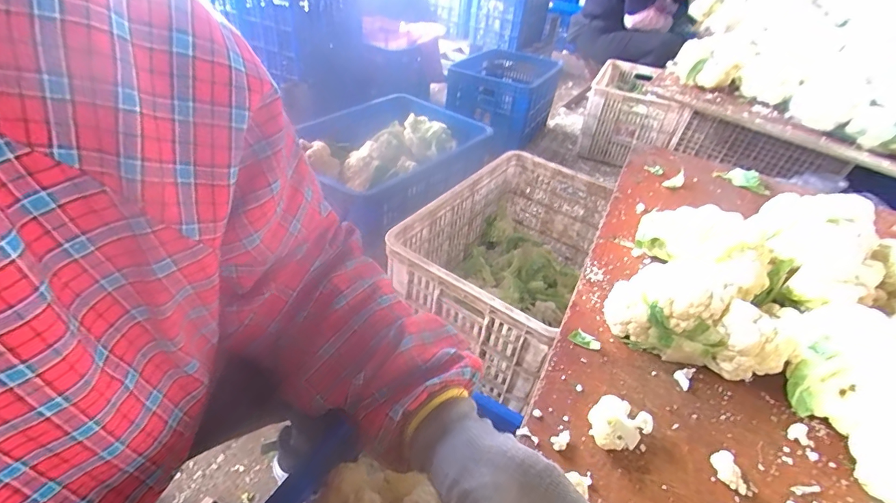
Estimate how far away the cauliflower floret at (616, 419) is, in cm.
40.3
